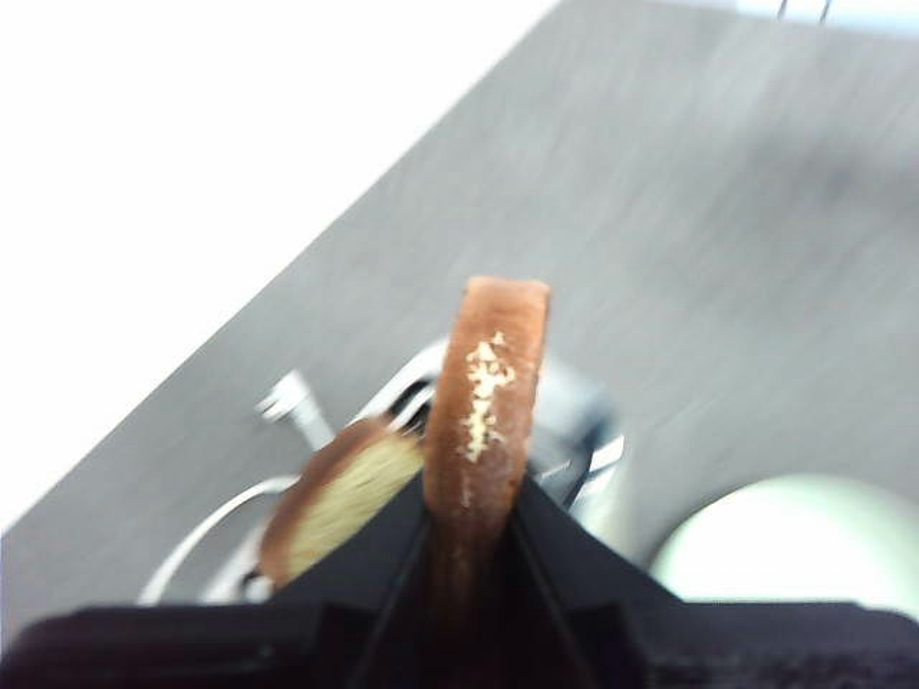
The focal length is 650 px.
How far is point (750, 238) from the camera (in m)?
0.665
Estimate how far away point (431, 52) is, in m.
0.831
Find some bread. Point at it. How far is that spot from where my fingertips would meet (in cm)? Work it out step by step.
Where the fingertips would meet: pixel (475, 501), depth ≈ 12.3 cm
Bread: pixel (352, 477), depth ≈ 35.8 cm
Ahead = object depth − fingertip depth = 35.8 − 12.3 = 23.5 cm
Right of the fingertips ≈ -6.6 cm
Down from the fingertips ≈ 4.3 cm
Total distance = √(ahead² + right² + down²) = √(23.5² + (-6.6)² + 4.3²) = 24.8 cm
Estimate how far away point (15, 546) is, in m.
0.634
